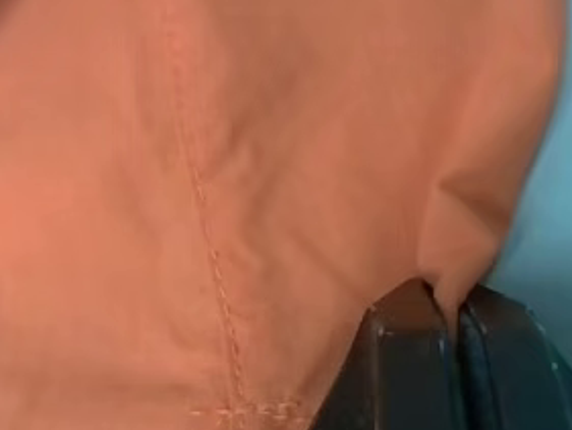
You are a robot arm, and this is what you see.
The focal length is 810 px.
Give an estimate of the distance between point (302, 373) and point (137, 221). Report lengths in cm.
2.9 centimetres

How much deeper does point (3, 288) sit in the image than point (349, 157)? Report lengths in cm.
2.6 centimetres

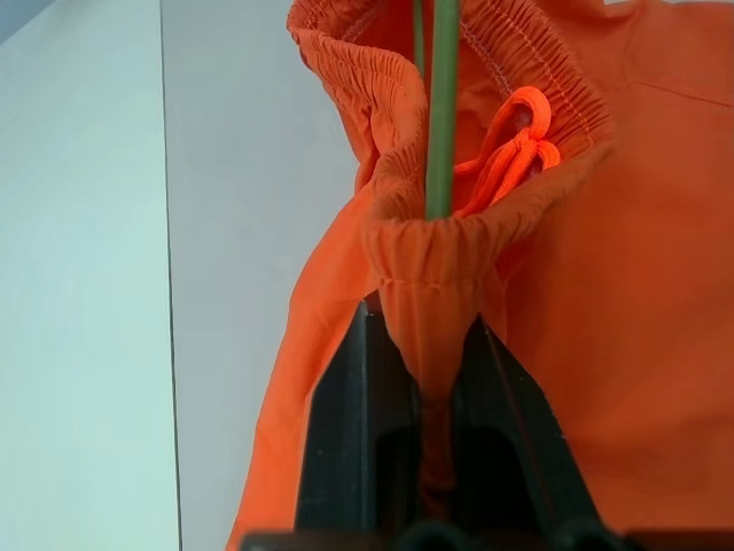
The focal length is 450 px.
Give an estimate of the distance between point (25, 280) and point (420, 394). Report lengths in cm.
49.9 centimetres

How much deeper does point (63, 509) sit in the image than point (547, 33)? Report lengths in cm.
21.8 centimetres

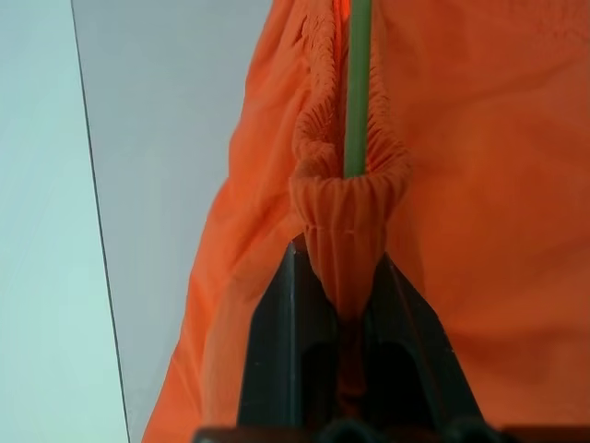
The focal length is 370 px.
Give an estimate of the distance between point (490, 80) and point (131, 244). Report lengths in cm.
26.4 centimetres

